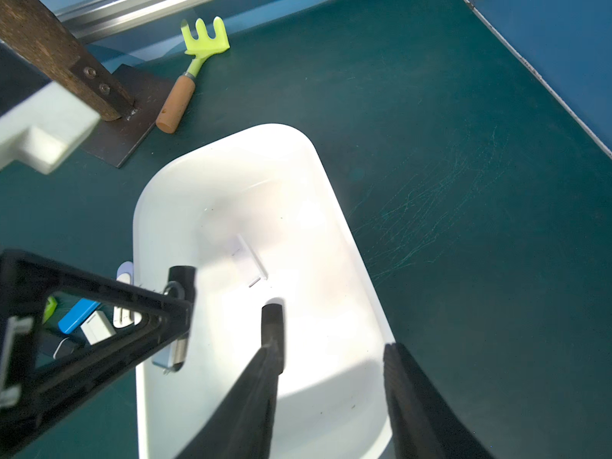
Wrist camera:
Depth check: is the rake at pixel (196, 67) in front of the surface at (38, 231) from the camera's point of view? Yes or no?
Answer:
no
